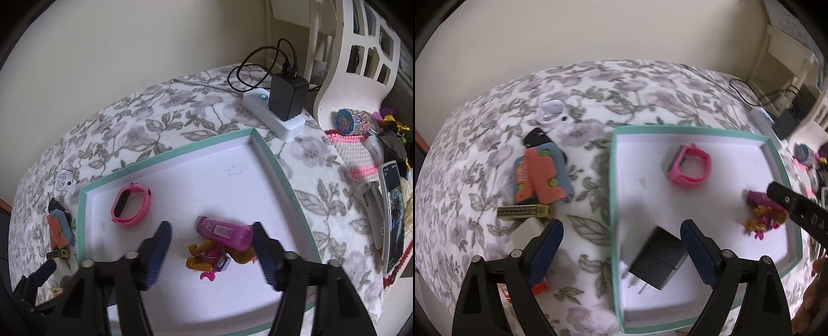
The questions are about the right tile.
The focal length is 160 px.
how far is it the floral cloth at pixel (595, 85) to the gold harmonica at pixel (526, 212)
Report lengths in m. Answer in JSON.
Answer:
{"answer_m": 0.277}
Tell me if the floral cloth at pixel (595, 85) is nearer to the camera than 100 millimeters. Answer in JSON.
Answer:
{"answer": false}
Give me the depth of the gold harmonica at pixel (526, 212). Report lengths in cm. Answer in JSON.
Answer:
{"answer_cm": 15.8}
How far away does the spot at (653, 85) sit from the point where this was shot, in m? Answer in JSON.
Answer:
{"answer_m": 0.290}
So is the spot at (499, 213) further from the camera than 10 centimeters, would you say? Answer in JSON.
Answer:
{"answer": true}
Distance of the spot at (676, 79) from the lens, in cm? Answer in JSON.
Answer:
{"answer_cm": 30.5}
